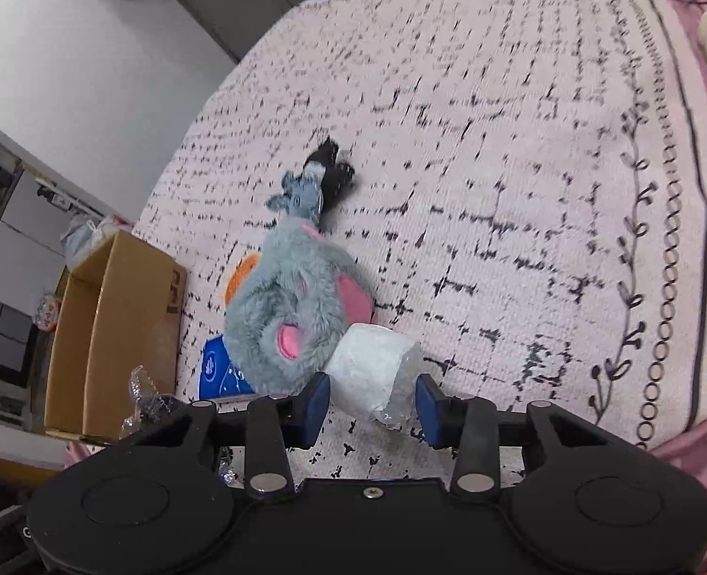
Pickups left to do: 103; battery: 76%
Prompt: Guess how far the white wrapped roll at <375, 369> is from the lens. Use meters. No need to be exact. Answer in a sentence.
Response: It's 0.13 meters away.

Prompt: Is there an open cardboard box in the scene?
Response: Yes, an open brown cardboard box is on the left.

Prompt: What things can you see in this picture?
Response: A fluffy grey plush item, a white wrapped object, a blue packet, something orange, a small dark item, a cardboard box, clear plastic, a patterned cloth and a black gripper.

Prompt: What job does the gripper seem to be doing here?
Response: It seems to be picking up the white wrapped object from the patterned cloth.

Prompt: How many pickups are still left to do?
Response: 103 pickups

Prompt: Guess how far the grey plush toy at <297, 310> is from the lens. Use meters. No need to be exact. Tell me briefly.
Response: Depth: 0.17 meters.

